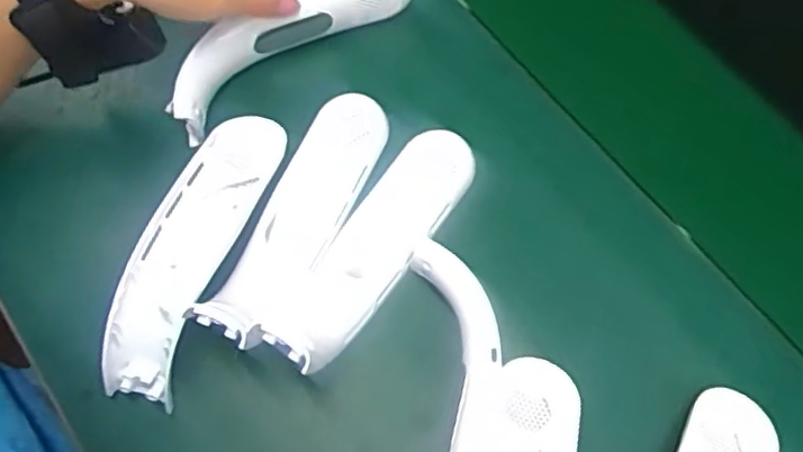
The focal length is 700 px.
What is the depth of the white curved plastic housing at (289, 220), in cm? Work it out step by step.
Edges: (375, 100), (224, 335)
Actual span ≈ 18.7 cm
Apparent span = √((375 - 224)² + (335 - 100)²) = 279 px
Distance = focal length × actual span / apparent span = 700 × 18.7 / 279 = 46.9 cm
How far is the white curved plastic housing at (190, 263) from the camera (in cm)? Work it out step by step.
Edges: (246, 116), (124, 393)
Actual span ≈ 19.4 cm
Apparent span = √((246 - 124)² + (393 - 116)²) = 303 px
Distance = focal length × actual span / apparent span = 700 × 19.4 / 303 = 44.8 cm
